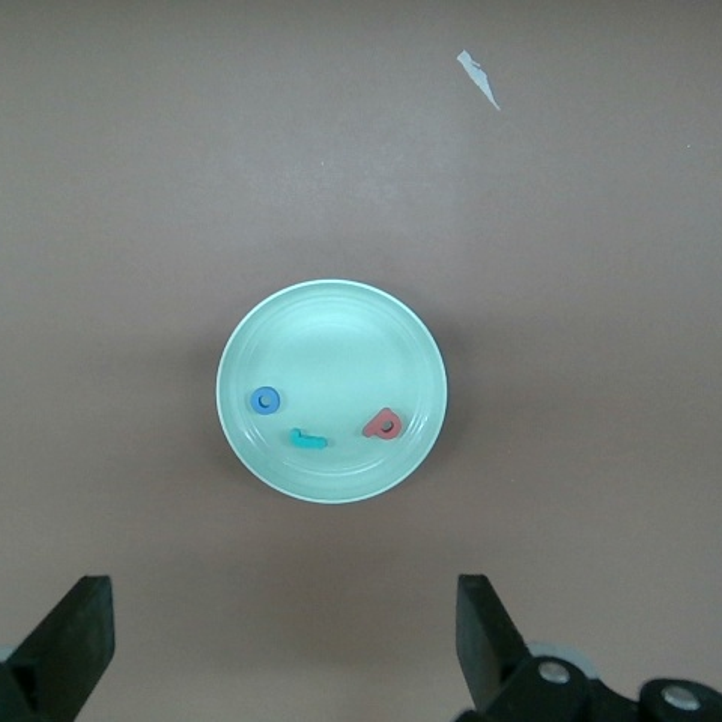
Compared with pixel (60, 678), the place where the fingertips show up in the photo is higher.
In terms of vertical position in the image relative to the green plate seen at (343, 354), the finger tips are further down.
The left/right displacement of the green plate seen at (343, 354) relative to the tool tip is 2.7 cm right.
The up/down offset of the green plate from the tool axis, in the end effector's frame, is 4.3 cm up.
